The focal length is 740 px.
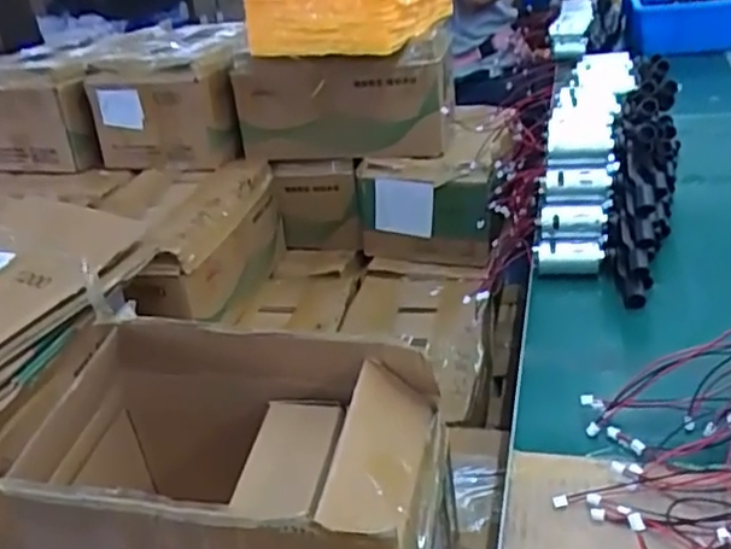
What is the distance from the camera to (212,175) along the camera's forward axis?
125.9 cm

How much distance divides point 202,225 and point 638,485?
76.0cm

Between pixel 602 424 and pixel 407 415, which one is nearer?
pixel 602 424

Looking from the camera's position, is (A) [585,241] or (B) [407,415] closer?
(B) [407,415]

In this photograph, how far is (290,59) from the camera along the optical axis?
117.8 centimetres

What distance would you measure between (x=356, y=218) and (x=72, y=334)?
1.998 ft

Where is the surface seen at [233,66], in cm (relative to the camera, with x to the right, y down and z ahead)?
(-21.6, -33.9, 121.4)

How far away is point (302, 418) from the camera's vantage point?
72.1 cm

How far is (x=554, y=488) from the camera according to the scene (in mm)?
493

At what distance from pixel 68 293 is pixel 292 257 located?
2.017 feet

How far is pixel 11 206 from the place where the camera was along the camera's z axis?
3.329 ft

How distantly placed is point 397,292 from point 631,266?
59.7cm

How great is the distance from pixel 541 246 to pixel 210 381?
14.18 inches

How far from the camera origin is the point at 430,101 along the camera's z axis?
130.9 cm

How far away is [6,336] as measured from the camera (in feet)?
2.512

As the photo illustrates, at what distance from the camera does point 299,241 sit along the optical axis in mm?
1405

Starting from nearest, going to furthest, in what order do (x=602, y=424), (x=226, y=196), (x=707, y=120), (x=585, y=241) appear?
(x=602, y=424) < (x=585, y=241) < (x=707, y=120) < (x=226, y=196)

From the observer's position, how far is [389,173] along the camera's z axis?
1.277 m

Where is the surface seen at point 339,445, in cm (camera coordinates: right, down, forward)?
(-2.1, 14.0, 60.4)

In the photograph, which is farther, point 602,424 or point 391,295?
point 391,295

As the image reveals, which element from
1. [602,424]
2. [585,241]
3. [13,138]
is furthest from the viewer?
[13,138]

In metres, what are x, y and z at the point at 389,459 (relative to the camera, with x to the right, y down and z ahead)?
(0.020, 0.154, 0.616)

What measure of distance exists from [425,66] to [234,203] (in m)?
0.377
